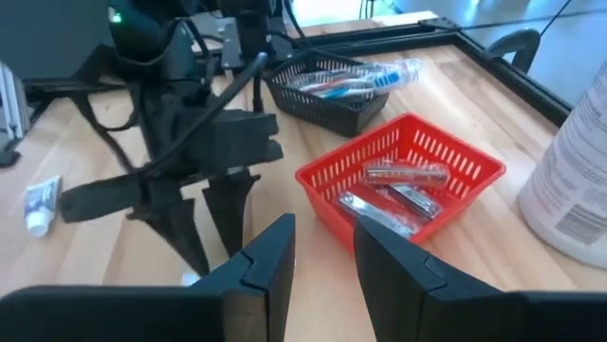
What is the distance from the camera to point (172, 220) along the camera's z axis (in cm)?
22.7

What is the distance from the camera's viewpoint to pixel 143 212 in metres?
0.221

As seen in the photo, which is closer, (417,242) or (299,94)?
(417,242)

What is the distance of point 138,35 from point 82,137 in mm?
335

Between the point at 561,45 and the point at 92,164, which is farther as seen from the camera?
the point at 561,45

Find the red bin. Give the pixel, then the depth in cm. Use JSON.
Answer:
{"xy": [403, 176], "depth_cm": 30.9}

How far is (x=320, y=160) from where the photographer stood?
0.284 metres

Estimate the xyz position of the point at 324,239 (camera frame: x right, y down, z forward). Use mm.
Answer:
(22, 63, 289)

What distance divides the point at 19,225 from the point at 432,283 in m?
0.424

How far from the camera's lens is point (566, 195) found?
9.43 inches

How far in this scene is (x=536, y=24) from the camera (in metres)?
2.593

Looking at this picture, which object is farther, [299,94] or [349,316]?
[299,94]

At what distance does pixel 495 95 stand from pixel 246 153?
1.338ft

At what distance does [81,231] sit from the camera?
0.316 metres

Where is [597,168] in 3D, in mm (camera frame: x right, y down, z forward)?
(208, -3, 215)

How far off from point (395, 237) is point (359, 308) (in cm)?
18.2

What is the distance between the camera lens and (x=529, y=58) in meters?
0.497

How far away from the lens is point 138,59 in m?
0.193
